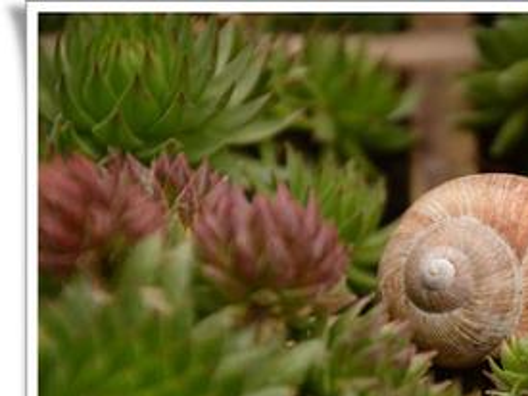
larger camera distance the snail shell at [490, 266] or the pink-tinged succulent at [267, 247]: the snail shell
line length the snail shell at [490, 266] to the pink-tinged succulent at [267, 247]: 7 centimetres
